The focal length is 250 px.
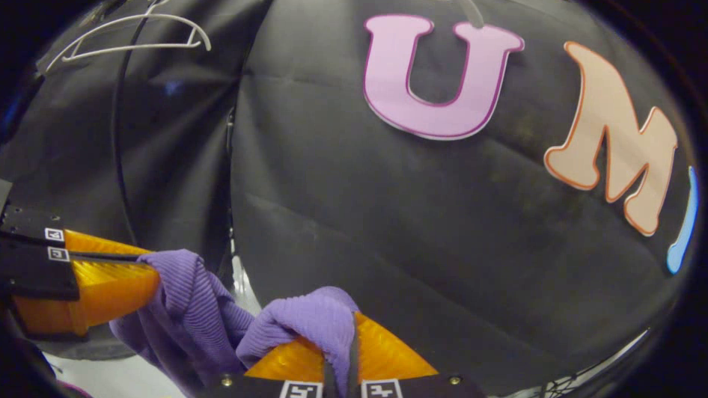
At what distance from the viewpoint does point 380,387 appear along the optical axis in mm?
57

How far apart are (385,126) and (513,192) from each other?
27.2 centimetres

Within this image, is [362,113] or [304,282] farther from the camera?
[304,282]

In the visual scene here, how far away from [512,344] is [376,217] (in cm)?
50.1

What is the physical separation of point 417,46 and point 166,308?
542 millimetres

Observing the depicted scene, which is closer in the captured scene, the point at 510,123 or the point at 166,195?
the point at 510,123

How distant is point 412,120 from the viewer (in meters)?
0.410

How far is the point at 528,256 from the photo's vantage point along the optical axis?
0.344 metres

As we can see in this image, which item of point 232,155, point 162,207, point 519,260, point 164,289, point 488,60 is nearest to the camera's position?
point 164,289

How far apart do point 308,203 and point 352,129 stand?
0.234m

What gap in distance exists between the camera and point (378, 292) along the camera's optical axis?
21.76 inches

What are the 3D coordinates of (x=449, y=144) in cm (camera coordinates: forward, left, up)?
(38.7, -16.8, 11.0)

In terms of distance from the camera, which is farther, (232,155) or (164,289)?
(232,155)

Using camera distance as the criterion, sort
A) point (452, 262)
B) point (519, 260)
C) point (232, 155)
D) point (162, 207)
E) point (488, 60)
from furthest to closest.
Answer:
1. point (232, 155)
2. point (162, 207)
3. point (452, 262)
4. point (519, 260)
5. point (488, 60)

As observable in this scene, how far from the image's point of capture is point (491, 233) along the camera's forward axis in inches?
15.02

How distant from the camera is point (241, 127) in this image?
0.624 m

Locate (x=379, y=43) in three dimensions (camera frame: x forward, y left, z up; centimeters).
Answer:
(39.1, -5.8, 36.6)

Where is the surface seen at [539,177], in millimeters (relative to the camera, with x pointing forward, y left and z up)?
(309, -309, 48)

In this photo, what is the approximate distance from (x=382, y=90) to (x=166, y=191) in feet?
2.135

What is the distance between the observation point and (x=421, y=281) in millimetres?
483

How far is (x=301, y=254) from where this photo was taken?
2.130 feet

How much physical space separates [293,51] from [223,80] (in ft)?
0.786

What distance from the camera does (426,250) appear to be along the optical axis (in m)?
0.461
